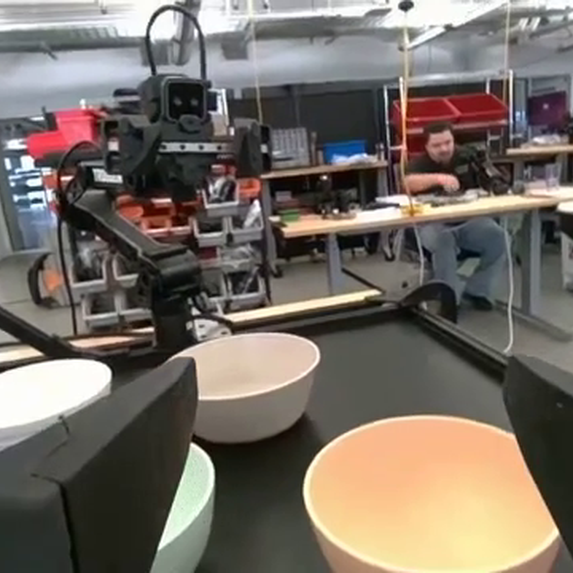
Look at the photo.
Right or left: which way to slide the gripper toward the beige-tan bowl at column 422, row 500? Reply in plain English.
From the hand's current position, the beige-tan bowl at column 422, row 500 is to the right.
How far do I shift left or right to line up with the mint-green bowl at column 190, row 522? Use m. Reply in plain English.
Measured left/right from the fingertips, the mint-green bowl at column 190, row 522 sits 0.074 meters to the left.
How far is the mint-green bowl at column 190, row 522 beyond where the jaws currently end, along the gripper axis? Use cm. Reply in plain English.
Only counting the approach direction, the mint-green bowl at column 190, row 522 is forward of the fingertip plane by 12.9 centimeters.
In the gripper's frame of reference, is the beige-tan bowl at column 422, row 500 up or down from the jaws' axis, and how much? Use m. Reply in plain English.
The up/down move of the end effector in its own frame that lines it up with the beige-tan bowl at column 422, row 500 is 0.212 meters down.
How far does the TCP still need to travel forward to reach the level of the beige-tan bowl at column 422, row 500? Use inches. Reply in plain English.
Depth-wise, along the approach, the beige-tan bowl at column 422, row 500 lies in front of the fingers by 7.5 inches.
